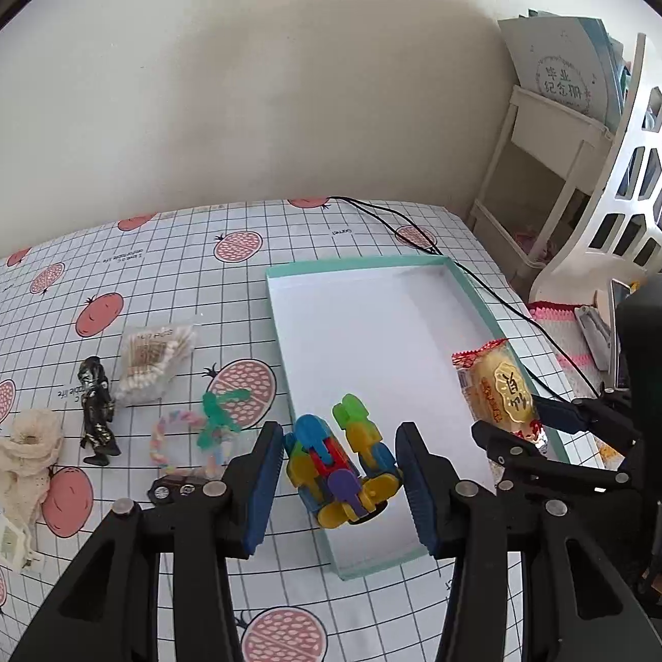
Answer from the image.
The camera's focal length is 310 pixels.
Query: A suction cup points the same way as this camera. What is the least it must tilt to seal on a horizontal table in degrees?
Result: 39
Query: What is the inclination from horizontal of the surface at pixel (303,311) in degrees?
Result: 0
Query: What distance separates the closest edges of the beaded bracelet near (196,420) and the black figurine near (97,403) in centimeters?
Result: 2.7
